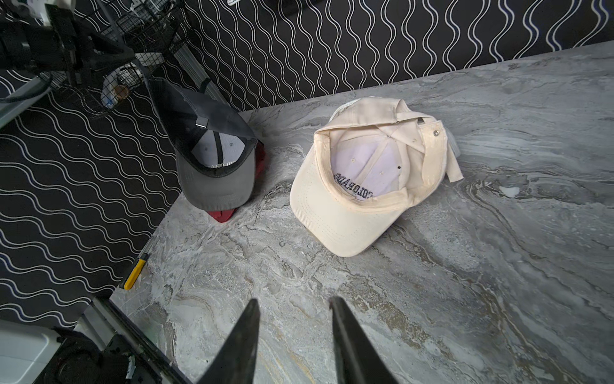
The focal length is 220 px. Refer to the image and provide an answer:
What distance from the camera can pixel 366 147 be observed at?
372 mm

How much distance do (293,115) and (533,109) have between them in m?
0.545

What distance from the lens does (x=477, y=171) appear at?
0.351 metres

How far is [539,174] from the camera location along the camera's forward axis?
312 mm

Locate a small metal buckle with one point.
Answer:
[201,125]

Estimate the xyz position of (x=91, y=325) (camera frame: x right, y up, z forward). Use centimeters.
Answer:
(-51.1, -32.0, 53.2)

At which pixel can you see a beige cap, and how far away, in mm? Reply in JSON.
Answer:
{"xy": [358, 179], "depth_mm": 372}

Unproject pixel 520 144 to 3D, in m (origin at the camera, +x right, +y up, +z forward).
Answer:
(0.361, 0.065, 0.346)

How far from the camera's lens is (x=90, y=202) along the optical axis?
1.908ft

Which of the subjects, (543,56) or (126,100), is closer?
(543,56)

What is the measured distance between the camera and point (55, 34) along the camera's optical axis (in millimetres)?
317

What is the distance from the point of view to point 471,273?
0.924ft

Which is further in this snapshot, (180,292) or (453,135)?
(180,292)

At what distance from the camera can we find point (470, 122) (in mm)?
407

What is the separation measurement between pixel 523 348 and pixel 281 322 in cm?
29.7

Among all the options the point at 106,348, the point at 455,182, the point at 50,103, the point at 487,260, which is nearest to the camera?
the point at 487,260

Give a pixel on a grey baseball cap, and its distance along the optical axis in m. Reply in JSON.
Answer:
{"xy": [213, 159], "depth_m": 0.519}

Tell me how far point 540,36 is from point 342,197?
1.661 ft

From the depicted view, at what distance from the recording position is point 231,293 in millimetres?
420

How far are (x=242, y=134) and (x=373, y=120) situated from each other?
27.1 centimetres
